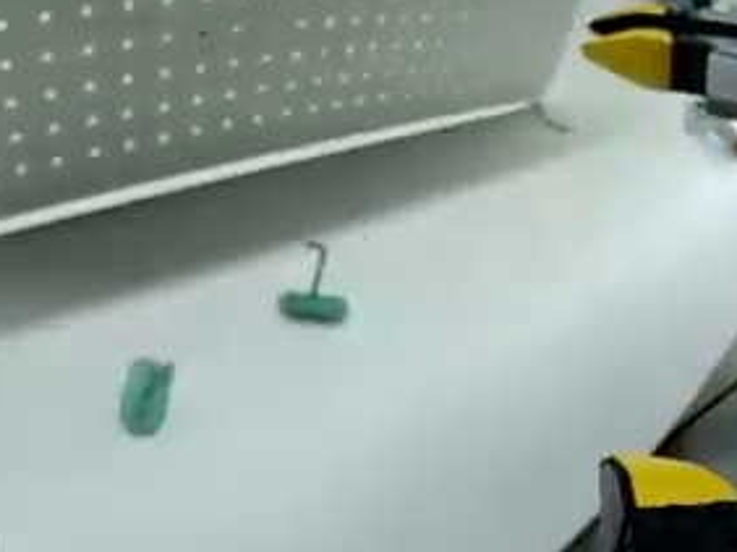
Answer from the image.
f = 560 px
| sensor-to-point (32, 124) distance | 289 millimeters. |
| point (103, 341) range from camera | 299 millimeters. |
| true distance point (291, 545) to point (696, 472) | 208 millimeters. |
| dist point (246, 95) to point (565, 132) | 422 millimeters. |
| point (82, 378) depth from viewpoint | 279 millimeters. |
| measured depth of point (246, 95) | 384 millimeters. |
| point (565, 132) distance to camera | 639 millimeters. |
